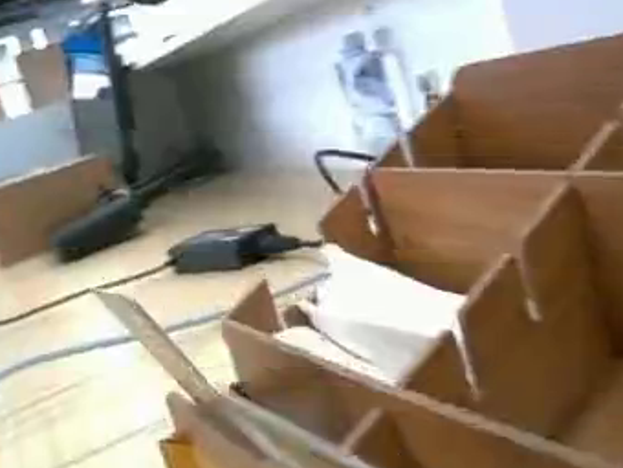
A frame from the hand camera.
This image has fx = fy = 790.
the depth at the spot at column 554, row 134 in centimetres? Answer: 28.4 cm
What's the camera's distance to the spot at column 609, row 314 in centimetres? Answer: 22.7 cm
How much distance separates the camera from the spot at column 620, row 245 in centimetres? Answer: 21.1 cm
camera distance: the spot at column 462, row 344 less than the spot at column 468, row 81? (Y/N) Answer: Y
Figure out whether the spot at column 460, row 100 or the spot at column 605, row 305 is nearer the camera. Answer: The spot at column 605, row 305
